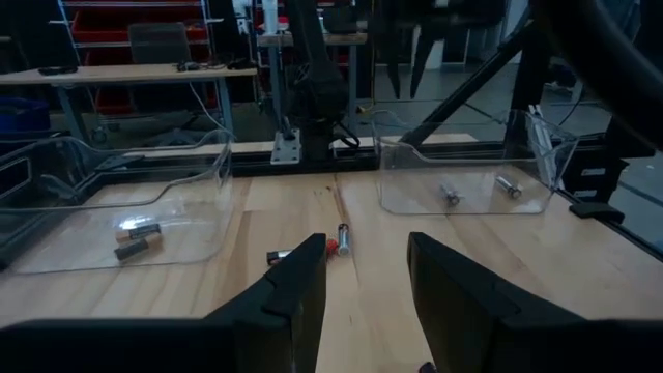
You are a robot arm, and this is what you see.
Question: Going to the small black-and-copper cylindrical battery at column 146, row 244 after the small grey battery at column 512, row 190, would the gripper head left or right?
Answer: Left.

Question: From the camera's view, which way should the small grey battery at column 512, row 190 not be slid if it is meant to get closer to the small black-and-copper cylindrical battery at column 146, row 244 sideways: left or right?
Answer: Right.

